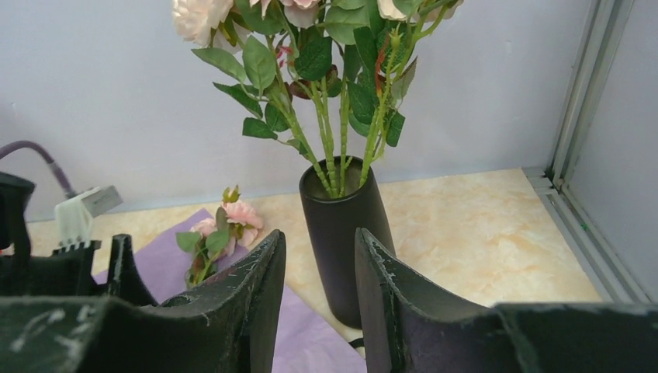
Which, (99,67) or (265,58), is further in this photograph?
(99,67)

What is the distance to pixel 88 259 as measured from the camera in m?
0.333

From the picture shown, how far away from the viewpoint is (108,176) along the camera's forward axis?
26.99 inches

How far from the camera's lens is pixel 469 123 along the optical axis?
0.556m

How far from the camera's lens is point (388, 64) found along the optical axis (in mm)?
249

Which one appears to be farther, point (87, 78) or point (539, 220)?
point (87, 78)

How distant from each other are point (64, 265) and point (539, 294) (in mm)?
527

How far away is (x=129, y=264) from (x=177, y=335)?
1.193 feet

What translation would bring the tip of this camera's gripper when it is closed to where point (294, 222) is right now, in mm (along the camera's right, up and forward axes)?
(-57, -39, 445)

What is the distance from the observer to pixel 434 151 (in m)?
0.592

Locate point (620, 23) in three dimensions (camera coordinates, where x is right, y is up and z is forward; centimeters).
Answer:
(36.5, 20.7, 41.7)

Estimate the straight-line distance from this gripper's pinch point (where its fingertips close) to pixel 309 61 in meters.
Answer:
0.176

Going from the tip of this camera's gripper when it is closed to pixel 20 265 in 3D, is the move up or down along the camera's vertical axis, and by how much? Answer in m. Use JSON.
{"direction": "down", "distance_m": 0.047}

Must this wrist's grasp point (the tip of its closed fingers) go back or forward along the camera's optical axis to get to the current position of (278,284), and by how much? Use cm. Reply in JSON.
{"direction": "back", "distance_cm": 3.2}

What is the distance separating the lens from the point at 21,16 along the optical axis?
504mm

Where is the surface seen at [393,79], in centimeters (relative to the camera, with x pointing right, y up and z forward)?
(4.9, 8.3, 25.4)

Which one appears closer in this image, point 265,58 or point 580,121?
point 265,58

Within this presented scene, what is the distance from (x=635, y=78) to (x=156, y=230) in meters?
0.782

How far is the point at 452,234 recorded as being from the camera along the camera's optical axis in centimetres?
50.6

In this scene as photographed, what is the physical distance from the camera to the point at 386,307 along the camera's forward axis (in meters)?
0.075

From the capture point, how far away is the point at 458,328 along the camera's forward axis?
42 mm

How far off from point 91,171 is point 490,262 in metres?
0.754

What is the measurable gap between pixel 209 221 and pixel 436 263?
36.0 centimetres

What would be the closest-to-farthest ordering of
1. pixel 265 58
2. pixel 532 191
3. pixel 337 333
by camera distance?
pixel 265 58
pixel 337 333
pixel 532 191

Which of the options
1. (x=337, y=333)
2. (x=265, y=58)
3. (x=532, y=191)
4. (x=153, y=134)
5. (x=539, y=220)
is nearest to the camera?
(x=265, y=58)

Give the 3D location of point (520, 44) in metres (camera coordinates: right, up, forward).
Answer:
(0.275, 0.207, 0.478)

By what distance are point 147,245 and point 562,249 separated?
2.223ft
